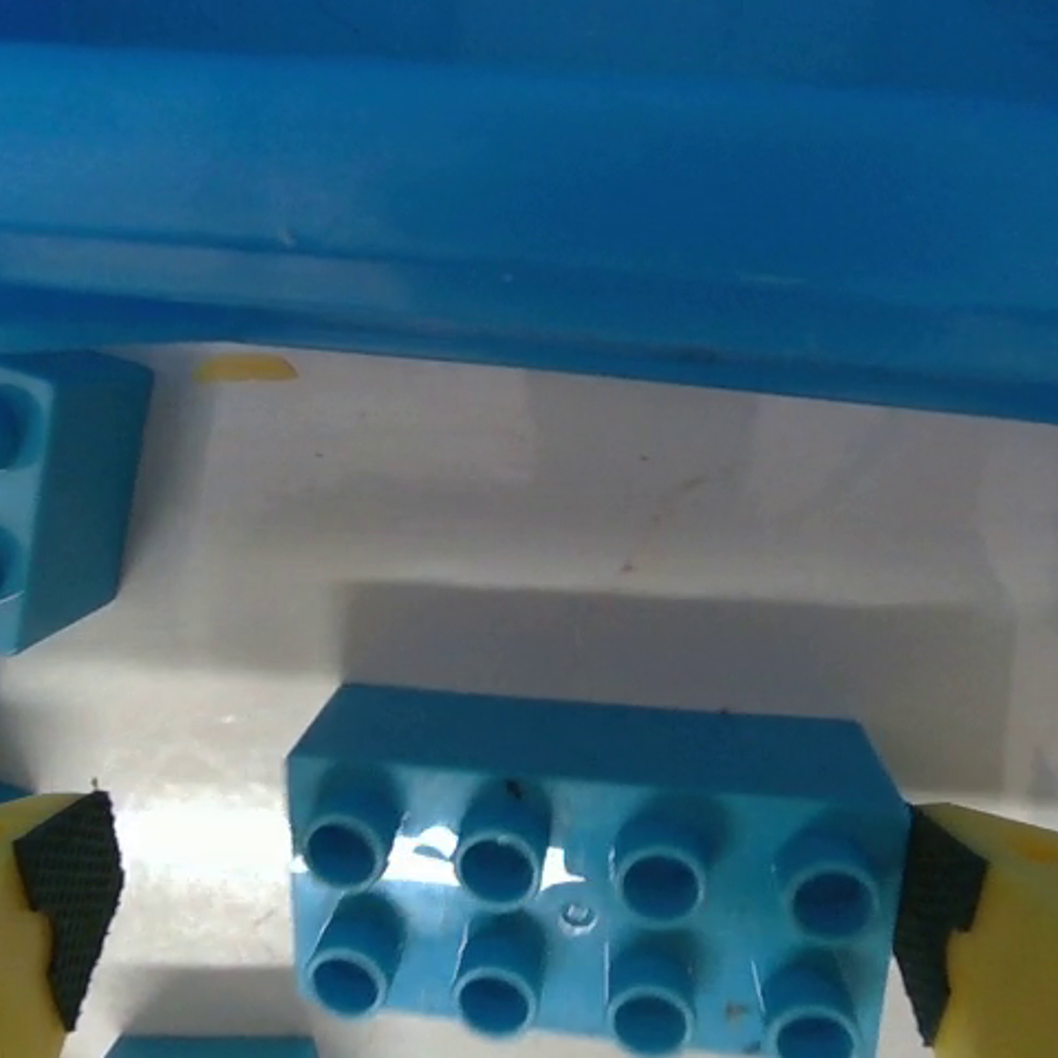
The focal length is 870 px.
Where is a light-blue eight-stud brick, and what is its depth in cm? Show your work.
Pixel: (591, 873)
Edges: (294, 854), (898, 898)
Size in pixels = √((898 - 294)² + (898 - 854)²) = 606 px
Actual size ≈ 6.2 cm
Distance from the camera = focal length · actual size / size in pixels = 870 · 6.2 / 606 = 8.9 cm
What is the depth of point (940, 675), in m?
0.097
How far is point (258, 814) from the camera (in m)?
0.116
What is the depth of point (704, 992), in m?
0.092
